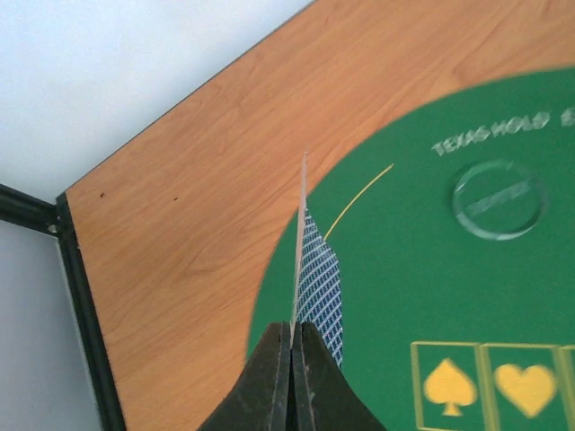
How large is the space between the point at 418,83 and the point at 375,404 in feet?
0.906

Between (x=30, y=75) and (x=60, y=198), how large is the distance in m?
0.170

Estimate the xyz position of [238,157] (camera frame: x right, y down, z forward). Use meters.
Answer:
(-0.048, -0.061, 0.366)

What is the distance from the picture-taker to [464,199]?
0.270 m

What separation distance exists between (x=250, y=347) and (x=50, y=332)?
249 mm

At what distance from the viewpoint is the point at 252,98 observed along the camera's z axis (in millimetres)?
388

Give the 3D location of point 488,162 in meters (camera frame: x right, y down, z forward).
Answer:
(0.161, -0.042, 0.275)

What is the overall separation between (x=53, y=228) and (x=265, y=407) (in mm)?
508

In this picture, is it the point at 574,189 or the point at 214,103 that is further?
the point at 214,103

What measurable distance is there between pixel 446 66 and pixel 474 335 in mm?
236

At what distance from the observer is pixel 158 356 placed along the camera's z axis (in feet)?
1.043

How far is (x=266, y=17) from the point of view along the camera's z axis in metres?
0.408

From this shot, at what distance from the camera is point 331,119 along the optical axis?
34.4 cm

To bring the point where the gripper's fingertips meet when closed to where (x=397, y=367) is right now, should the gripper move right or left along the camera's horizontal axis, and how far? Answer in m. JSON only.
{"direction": "right", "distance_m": 0.079}

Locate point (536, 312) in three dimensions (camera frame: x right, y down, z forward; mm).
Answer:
(169, 64, 233)

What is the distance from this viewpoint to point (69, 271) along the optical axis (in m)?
0.419

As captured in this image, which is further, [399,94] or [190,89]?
[190,89]

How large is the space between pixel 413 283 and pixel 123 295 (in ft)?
0.908

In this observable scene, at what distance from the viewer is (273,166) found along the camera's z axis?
13.66 inches

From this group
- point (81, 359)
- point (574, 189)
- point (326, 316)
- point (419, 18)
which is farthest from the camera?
point (81, 359)

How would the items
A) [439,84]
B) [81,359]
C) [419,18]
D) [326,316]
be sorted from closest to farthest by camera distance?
[326,316] → [439,84] → [419,18] → [81,359]

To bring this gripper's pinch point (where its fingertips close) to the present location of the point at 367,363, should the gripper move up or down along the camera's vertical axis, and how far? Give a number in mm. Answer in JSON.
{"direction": "down", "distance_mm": 73}

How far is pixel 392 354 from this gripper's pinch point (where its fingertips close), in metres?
0.187

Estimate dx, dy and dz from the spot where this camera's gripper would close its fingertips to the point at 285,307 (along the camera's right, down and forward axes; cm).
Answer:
(-0.1, 4.1, 19.7)

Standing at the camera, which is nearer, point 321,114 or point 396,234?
point 396,234

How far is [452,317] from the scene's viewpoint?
249 mm

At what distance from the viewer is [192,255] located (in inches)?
13.48
